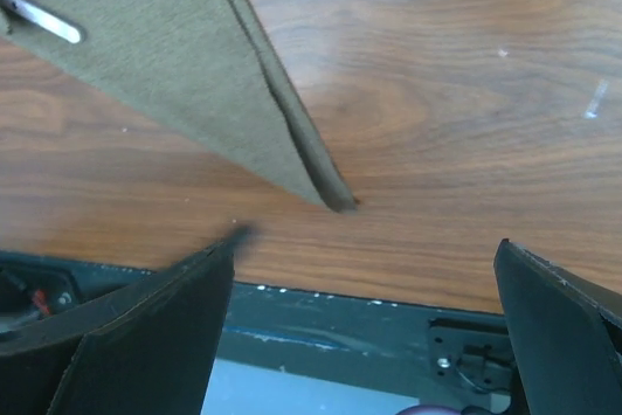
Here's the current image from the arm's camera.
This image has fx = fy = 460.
| left or right the cloth located at (177, 46) | Left. |
| range to the cloth located at (177, 46) | 33.7 centimetres. |
